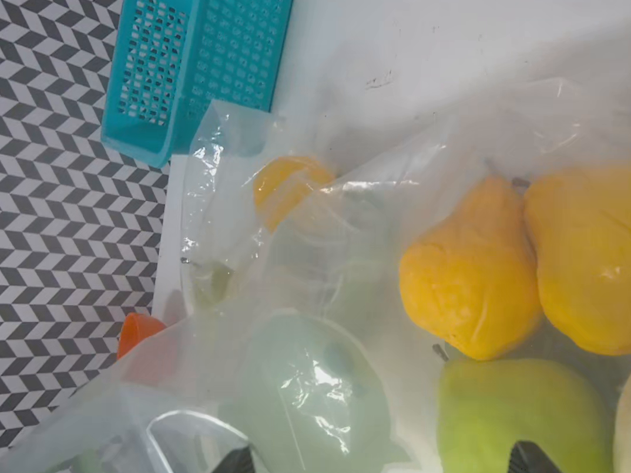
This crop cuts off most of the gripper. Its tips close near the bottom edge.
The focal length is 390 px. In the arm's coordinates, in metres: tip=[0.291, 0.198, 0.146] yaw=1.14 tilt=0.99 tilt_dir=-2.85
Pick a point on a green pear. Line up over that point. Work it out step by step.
Green pear: pixel (514, 420)
Where the gripper would land: (506, 414)
Offset right in the image ~ 0.002 m
Offset up in the image ~ -0.001 m
Image right, in the arm's axes = (cos(yaw), sin(yaw)) = (cos(1.14), sin(1.14)) = (0.418, 0.909)
Image up, in the arm's axes = (-sin(yaw), cos(yaw)) = (-0.909, 0.418)
Move = offset right * image right + offset up * image up = 0.002 * (0.418, 0.909) + (-0.001) * (-0.909, 0.418) = (0.002, 0.001) m
New position = tip + move = (0.291, 0.198) + (0.002, 0.001) = (0.293, 0.199) m
Distance to move = sqrt(0.002**2 + 0.001**2) = 0.002 m
Lined up already (within 0.02 m)? 0.002 < 0.02, so yes
